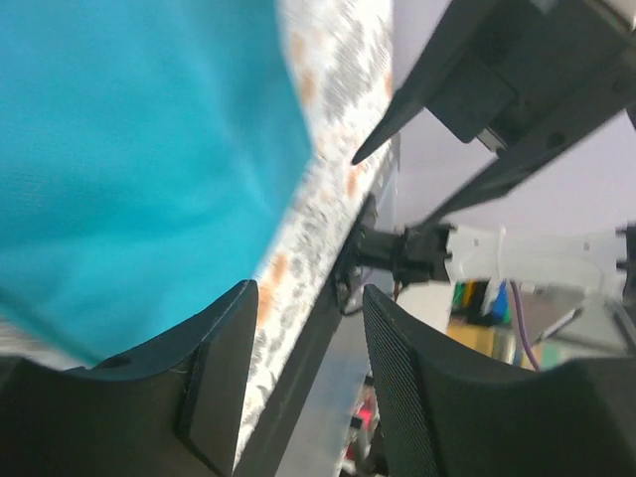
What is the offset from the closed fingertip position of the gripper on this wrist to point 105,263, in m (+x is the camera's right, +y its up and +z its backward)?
(-0.084, 0.009, -0.013)

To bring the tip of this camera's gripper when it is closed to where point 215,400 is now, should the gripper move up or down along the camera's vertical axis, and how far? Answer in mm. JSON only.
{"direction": "down", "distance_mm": 18}

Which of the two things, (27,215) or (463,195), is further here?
(463,195)

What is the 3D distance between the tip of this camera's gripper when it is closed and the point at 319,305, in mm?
363

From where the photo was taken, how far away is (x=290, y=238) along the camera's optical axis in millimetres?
387

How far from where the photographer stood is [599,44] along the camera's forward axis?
0.180m

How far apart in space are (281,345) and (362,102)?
338mm

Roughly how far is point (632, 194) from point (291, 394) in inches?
25.83

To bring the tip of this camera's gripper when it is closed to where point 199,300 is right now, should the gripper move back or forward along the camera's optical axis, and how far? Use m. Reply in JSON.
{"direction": "forward", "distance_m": 0.072}

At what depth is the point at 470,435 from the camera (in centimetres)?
5.6

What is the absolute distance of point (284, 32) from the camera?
0.300 meters

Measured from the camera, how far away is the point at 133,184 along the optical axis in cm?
16.6

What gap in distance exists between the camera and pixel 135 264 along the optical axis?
0.177m

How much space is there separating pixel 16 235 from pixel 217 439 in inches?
3.92

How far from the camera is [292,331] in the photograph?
43.6 centimetres

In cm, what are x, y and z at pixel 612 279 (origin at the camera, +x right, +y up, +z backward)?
(32.8, -4.1, -41.7)

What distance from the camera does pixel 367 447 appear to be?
1.025 meters

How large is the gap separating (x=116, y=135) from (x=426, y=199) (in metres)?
0.786

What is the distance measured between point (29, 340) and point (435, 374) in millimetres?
167

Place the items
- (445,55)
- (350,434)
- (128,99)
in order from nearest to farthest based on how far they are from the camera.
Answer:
1. (128,99)
2. (445,55)
3. (350,434)

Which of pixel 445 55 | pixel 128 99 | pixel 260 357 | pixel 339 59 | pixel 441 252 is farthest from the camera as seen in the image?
pixel 441 252

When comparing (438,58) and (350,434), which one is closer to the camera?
(438,58)

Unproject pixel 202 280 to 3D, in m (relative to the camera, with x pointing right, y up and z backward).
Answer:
(-0.061, -0.022, -0.221)

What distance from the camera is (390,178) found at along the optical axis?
0.779 metres

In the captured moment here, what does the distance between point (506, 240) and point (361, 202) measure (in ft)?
0.715

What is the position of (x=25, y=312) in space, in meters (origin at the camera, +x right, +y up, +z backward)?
(-0.106, -0.026, -0.144)

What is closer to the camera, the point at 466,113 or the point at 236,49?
the point at 236,49
